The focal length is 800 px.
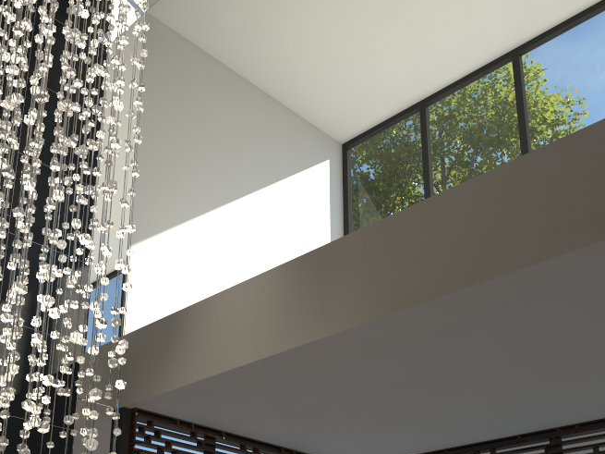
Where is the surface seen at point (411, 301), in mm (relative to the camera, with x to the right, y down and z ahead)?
(483, 333, 3583)

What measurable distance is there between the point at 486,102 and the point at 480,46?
419 mm

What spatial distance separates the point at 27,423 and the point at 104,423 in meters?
1.86

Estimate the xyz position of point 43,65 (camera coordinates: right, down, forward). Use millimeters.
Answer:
(-1038, -633, 3341)

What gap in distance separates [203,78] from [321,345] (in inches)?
132

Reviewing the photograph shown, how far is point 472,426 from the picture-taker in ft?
17.2

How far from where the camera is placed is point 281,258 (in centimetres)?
664

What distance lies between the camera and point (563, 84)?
6450 millimetres

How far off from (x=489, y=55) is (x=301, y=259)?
3466 mm

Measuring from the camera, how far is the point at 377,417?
5.05 metres

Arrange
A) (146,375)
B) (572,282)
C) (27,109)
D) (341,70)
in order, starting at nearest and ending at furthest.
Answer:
1. (572,282)
2. (146,375)
3. (27,109)
4. (341,70)

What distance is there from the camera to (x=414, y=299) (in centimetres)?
358

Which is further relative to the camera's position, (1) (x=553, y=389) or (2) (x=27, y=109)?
(2) (x=27, y=109)

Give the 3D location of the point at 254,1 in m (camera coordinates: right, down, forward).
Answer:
(-0.37, -1.62, 6.40)

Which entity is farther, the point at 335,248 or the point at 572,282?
the point at 335,248

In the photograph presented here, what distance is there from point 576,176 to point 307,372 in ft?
5.72

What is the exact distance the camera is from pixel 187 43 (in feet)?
22.0

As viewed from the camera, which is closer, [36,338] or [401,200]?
[36,338]

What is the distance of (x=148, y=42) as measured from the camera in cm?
635

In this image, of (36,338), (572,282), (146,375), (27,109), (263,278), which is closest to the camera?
(36,338)

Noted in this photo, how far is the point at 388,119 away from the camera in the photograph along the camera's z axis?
7602mm

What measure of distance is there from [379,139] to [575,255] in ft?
14.9

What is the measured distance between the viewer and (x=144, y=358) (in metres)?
4.86
